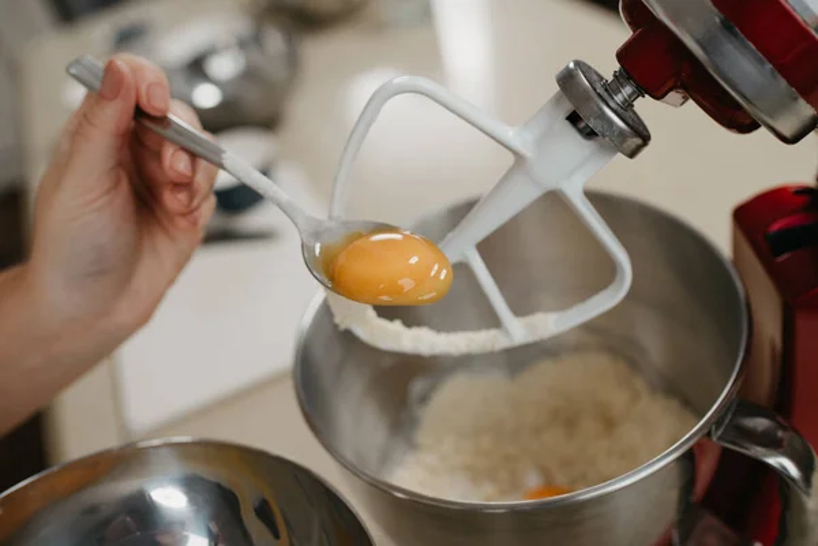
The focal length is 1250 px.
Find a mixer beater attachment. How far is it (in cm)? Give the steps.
Position in the image: (529, 176)
Opposite edges: (385, 348), (625, 75)
Span in pixels = √((625 - 385)² + (348 - 75)²) = 363 px
Real span ≈ 16.8 cm
Depth = focal length × real span / span in pixels = 1250 × 16.8 / 363 = 57.9 cm
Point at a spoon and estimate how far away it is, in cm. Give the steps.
Position in the image: (247, 175)
Opposite edges: (70, 63), (340, 243)
Span in pixels = √((340 - 70)² + (243 - 63)²) = 324 px
Real span ≈ 16.7 cm
Depth = focal length × real span / span in pixels = 1250 × 16.7 / 324 = 64.4 cm
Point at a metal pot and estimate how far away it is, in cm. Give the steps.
Position in the image: (228, 67)
Opposite edges: (132, 45), (292, 83)
Span in pixels = √((292 - 132)² + (83 - 45)²) = 164 px
Real span ≈ 15.2 cm
Depth = focal length × real span / span in pixels = 1250 × 15.2 / 164 = 115.9 cm
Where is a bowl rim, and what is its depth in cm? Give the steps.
Position in the image: (567, 497)
Opposite edges: (322, 444), (747, 341)
Span in pixels = √((747 - 322)² + (444 - 341)²) = 437 px
Real span ≈ 19.6 cm
Depth = focal length × real span / span in pixels = 1250 × 19.6 / 437 = 56.1 cm
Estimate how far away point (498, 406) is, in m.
0.771
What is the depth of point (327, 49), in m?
1.274
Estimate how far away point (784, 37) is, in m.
0.495
